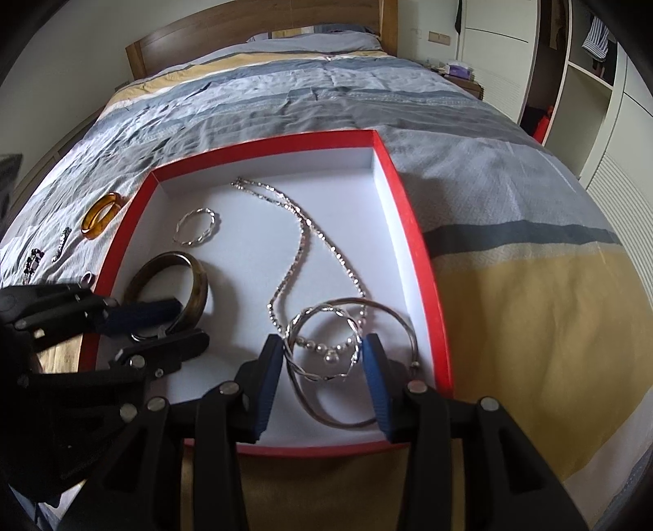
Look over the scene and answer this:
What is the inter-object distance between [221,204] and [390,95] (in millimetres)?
404

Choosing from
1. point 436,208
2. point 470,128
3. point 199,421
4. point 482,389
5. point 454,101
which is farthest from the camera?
point 454,101

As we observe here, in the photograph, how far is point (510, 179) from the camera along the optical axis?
0.198 m

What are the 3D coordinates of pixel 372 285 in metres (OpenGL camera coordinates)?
(0.029, -0.006, -0.147)

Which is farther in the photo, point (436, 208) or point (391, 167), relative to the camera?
point (436, 208)

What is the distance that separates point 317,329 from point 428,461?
97 millimetres

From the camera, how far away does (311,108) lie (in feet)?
1.076

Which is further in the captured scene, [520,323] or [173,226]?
[173,226]

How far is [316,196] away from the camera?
7.48 inches

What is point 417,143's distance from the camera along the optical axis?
9.50 inches

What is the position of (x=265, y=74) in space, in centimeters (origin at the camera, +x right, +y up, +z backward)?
(-18.4, 64.4, -59.9)

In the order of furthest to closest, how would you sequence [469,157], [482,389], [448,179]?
[469,157], [448,179], [482,389]

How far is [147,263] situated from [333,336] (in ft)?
0.488

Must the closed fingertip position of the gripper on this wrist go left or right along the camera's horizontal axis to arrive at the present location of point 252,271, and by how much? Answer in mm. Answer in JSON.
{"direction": "left", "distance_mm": 47}

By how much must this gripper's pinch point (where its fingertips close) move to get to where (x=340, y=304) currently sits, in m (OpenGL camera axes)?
(0.009, 0.020, -0.013)

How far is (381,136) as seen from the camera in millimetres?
248

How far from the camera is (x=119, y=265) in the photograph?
0.142m

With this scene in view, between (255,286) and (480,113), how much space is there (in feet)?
1.646

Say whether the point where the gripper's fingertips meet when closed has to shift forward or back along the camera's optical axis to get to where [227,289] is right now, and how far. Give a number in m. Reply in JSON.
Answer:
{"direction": "forward", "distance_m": 0.023}

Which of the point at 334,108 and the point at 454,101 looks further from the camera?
the point at 454,101

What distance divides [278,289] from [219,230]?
7.5 cm

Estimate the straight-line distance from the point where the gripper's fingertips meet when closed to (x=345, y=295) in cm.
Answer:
3.2

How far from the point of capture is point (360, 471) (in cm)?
9.1

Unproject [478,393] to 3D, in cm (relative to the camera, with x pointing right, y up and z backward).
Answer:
(8.0, -6.1, -10.1)

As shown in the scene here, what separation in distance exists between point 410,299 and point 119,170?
0.473 metres

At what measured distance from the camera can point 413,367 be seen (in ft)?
0.385

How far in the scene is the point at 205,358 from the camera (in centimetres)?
12.9
